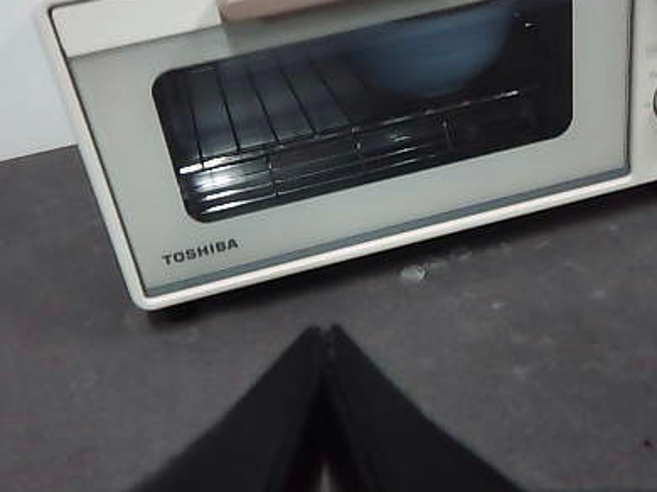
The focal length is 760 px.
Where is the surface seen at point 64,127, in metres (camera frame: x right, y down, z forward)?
(-0.254, -0.115, 0.732)

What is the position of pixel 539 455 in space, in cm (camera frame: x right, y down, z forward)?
(9.0, 8.9, 33.4)

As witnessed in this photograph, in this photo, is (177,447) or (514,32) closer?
(177,447)

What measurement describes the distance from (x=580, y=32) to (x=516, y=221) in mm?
133

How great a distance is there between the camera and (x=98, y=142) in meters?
0.381

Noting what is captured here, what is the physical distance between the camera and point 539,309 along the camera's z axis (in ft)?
1.363

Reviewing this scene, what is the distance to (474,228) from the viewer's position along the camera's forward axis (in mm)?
494

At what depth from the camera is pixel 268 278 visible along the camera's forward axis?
0.439 meters

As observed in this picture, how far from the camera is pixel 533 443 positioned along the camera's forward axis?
13.38 inches

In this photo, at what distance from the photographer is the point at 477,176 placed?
43.8 cm

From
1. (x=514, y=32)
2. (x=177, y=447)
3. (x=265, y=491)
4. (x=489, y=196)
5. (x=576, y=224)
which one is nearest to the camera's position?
(x=265, y=491)

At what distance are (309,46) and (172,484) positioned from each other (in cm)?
31.9

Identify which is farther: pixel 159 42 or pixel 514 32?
pixel 514 32

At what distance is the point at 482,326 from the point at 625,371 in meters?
0.074

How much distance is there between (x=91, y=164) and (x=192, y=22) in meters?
0.091

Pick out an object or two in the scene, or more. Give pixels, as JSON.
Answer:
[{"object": "blue bowl", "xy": [432, 51]}, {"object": "oven", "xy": [395, 69]}]

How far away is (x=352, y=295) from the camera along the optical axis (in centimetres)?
45.3

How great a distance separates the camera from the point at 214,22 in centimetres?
35.3
